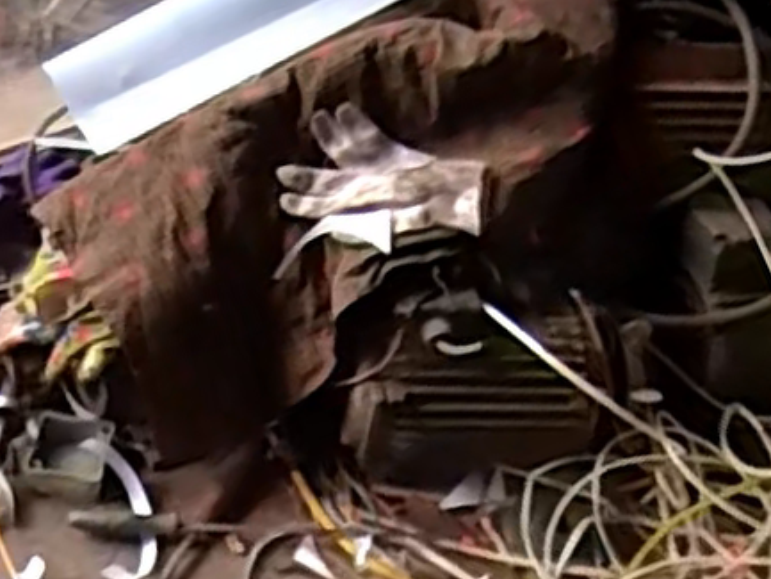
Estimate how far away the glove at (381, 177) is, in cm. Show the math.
Edges: (277, 170), (483, 200)
True size ≈ 19.7 cm
Size in the image = √((483 - 277)² + (200 - 170)²) = 208 px
Focal length ≈ 1140 px
Depth = focal length × true size / size in the image = 1140 × 19.7 / 208 = 108.0 cm
